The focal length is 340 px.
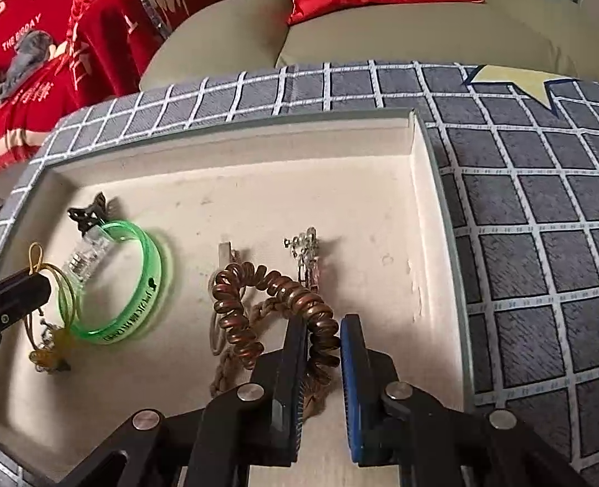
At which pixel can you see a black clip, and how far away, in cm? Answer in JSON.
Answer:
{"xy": [89, 211], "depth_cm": 19.9}

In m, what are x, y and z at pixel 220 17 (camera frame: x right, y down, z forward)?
(-0.163, -0.444, 0.555)

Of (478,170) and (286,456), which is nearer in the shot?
(286,456)

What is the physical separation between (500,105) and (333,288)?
0.195 m

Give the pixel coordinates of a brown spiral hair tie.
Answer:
(264, 283)

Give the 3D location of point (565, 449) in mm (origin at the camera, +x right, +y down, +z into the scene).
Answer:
(116, 93, 96)

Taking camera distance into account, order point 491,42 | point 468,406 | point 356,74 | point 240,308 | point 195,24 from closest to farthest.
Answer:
point 468,406
point 240,308
point 356,74
point 491,42
point 195,24

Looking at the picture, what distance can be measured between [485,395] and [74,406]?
212 mm

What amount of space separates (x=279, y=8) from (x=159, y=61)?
335 mm

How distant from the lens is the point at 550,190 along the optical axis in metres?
0.166

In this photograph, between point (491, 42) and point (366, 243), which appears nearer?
point (366, 243)

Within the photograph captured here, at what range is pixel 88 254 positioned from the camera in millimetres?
186

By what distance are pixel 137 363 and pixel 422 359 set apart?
5.46 inches

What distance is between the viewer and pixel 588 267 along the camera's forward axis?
0.448 feet

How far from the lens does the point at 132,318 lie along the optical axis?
15.8cm

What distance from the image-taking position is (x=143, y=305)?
0.162m

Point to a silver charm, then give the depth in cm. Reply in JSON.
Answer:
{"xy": [305, 250], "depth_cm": 16.0}

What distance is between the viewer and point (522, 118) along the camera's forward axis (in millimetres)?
202

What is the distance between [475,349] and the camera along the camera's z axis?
0.435 feet

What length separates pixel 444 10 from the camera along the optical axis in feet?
1.598

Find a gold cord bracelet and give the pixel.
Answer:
(52, 299)

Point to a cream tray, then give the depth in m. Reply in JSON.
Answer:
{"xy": [418, 172], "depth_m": 0.173}

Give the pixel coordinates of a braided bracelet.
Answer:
(227, 367)
